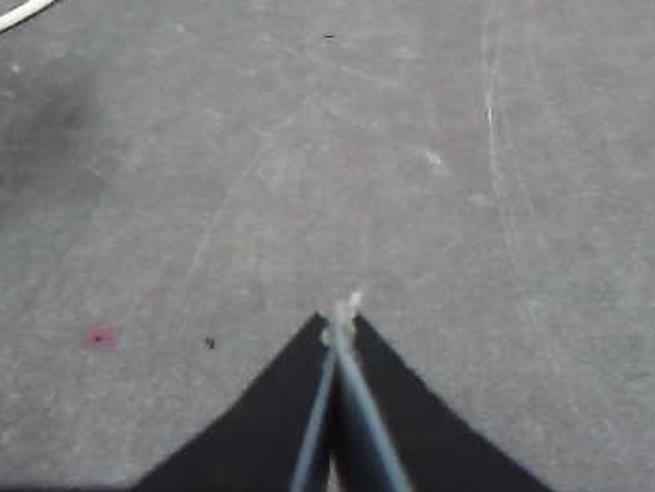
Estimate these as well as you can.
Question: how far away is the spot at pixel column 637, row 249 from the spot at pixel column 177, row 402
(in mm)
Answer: 193 mm

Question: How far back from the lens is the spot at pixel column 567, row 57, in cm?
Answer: 48.0 cm

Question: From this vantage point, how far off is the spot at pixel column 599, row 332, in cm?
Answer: 30.6 cm

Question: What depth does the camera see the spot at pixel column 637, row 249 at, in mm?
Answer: 344 mm

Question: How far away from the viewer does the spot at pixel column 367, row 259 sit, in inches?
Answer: 13.0 in

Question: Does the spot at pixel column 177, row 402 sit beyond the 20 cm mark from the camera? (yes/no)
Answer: yes

